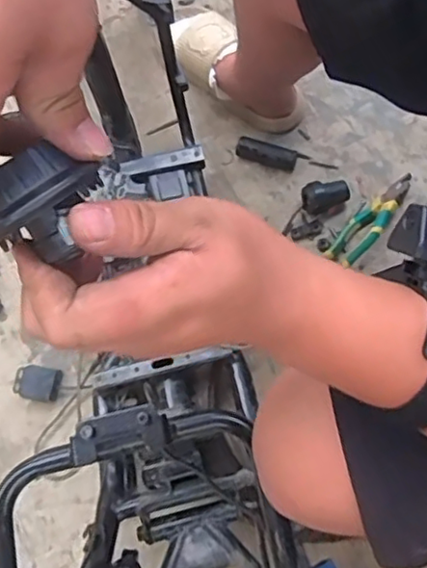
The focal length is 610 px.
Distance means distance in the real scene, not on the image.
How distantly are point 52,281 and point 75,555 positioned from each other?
2.591ft

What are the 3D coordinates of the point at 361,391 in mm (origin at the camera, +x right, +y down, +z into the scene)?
(78, 56, 320)

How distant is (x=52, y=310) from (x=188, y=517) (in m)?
0.611

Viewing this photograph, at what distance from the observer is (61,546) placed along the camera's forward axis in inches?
37.02

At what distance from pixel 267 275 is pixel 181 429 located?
251mm

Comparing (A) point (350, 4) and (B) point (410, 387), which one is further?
(A) point (350, 4)

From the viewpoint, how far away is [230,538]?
77.2 centimetres

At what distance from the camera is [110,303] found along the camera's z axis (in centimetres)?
24.9

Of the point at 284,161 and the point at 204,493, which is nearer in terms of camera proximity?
the point at 204,493

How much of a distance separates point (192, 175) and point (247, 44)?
0.948 feet

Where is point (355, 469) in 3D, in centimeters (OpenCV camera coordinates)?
(8.5, 10.9, 36.8)

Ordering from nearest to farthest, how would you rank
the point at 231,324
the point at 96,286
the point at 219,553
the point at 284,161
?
the point at 96,286 < the point at 231,324 < the point at 219,553 < the point at 284,161

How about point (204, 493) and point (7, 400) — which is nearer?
point (204, 493)

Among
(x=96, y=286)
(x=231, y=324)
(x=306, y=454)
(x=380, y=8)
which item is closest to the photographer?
(x=96, y=286)

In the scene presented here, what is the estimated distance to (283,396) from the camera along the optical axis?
410 mm

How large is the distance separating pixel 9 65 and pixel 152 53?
88.5cm

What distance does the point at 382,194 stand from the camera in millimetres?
931

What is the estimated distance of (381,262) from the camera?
0.925m

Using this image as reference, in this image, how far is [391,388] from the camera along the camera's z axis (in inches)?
12.27

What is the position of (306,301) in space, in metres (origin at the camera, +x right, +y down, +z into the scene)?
(0.046, 0.008, 0.298)

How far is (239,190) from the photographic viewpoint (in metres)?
0.986

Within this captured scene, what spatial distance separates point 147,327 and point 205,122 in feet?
2.647

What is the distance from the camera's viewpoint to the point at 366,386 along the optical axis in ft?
1.042
